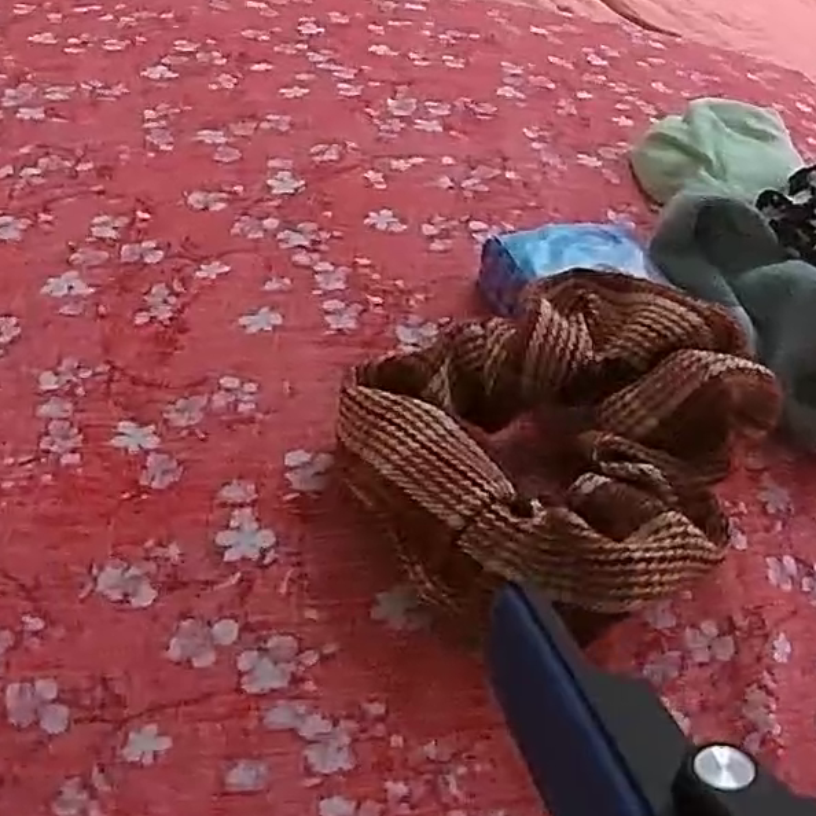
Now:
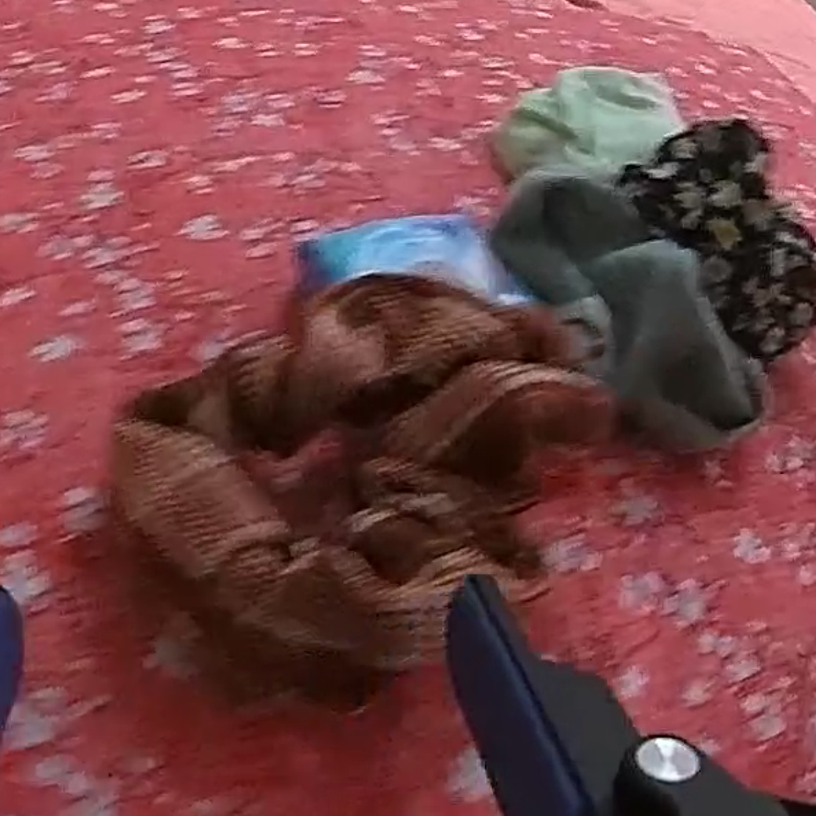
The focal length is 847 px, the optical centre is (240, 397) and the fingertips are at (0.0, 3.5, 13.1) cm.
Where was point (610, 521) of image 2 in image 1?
[756, 507]
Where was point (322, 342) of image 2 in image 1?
[546, 324]
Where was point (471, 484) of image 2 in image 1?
[673, 458]
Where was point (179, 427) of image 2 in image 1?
[410, 396]
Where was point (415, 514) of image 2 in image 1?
[631, 479]
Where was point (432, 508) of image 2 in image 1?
[649, 474]
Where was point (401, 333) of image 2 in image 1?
[604, 322]
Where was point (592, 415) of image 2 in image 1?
[772, 403]
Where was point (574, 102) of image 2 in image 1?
[706, 130]
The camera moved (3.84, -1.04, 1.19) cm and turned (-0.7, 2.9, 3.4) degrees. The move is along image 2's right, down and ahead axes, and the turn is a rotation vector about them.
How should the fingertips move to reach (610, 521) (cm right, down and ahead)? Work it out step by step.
Same point in image 1: (756, 507)
Lens distortion: too large to triangulate
Depth by eye ≈ 18.6 cm
Right of the camera ≈ 8.8 cm
Down from the camera ≈ 2.9 cm
From the fingertips = (right, down, depth) - fingertips = (8.8, 2.9, 18.6) - (0.0, 3.5, 13.1) = (8.8, -0.6, 5.5) cm
If I closed now, would that point be between the fingertips? no
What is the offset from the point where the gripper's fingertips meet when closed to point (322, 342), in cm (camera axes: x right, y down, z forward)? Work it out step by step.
Same point in image 1: (546, 324)
Lens distortion: too large to triangulate
Depth by eye ≈ 15.8 cm
Right of the camera = (x - centre x) × depth / focal length = (322 - 240) × 15.8 / 847 = 1.5 cm
Down from the camera = (y - centre y) × depth / focal length = (342 - 397) × 15.8 / 847 = -1.0 cm
From the fingertips = (right, down, depth) - fingertips = (1.5, -1.0, 15.8) - (0.0, 3.5, 13.1) = (1.5, -4.5, 2.7) cm
If I closed now, would that point be between the fingertips? no
